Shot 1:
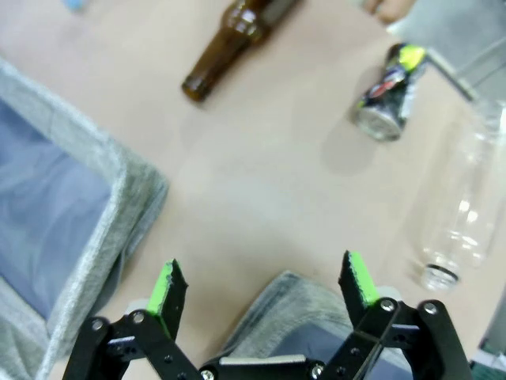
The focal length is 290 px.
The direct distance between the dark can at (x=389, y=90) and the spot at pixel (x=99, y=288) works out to 30.8 cm.
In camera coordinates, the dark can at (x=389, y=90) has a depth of 24.2 cm.
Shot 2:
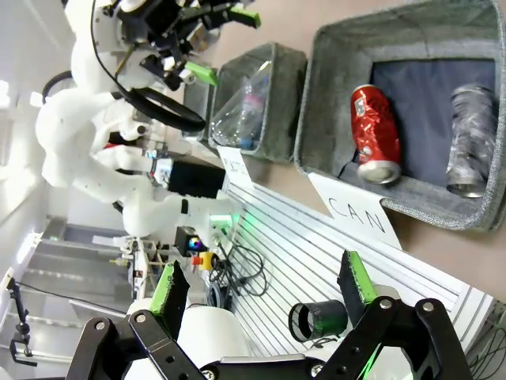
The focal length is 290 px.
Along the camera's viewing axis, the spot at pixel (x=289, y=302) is 72.6 cm out.
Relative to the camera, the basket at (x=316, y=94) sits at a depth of 40.1 cm.
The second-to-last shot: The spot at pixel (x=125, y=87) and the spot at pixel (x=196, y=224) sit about 15.5 cm from each other.
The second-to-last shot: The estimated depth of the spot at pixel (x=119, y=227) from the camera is 17.3 cm.
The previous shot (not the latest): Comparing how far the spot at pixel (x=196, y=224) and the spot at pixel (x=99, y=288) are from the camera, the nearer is the spot at pixel (x=99, y=288).
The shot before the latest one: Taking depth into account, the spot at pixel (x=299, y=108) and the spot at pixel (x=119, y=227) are 19.9 cm apart.
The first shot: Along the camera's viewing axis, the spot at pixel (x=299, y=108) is 27.4 cm out.
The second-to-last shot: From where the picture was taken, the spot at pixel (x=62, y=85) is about 24.7 cm away.
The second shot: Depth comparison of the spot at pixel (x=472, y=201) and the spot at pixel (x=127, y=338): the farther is the spot at pixel (x=472, y=201).
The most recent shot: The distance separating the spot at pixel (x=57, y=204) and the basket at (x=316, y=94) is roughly 623.6 cm.
